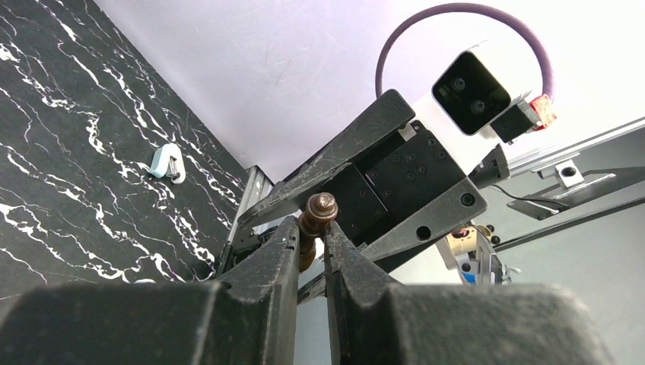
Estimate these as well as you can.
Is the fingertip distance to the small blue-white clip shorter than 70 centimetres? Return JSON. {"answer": true}
